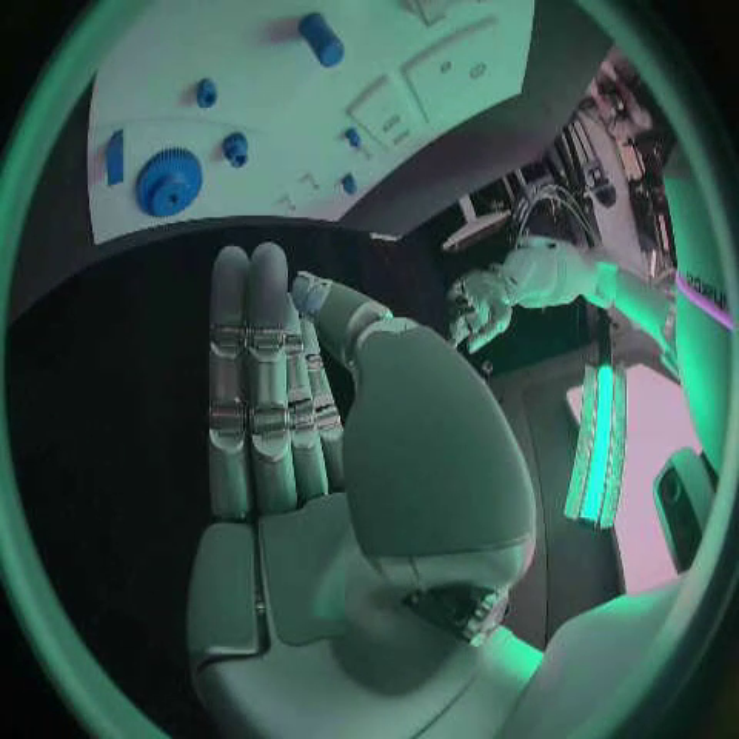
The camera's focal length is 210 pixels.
the surface at (x=485, y=216) observed depth (inches) ... 50.4
camera proximity the surface at (x=330, y=157) vs the surface at (x=347, y=191) ... surface at (x=330, y=157)
farther from viewpoint the surface at (x=325, y=140) vs the surface at (x=468, y=213) ... surface at (x=468, y=213)
depth reading for the surface at (x=425, y=173) (inches) ... 13.8
depth at the surface at (x=514, y=376) (inches) ... 89.6
